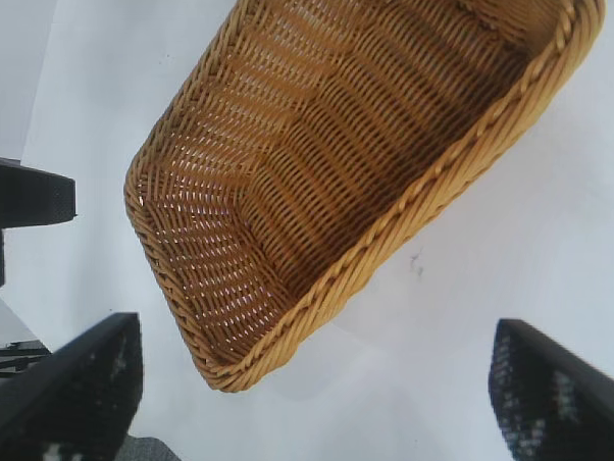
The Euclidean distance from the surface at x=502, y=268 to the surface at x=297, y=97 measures 17.8cm.
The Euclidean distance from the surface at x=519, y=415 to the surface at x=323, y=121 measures 27.7cm.
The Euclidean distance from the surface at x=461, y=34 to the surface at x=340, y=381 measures 22.5cm.
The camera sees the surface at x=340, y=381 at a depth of 33.8cm.
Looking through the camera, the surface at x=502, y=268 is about 28.2cm away.
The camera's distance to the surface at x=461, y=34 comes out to 30.3cm.
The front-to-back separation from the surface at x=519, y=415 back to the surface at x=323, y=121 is 25.1cm.
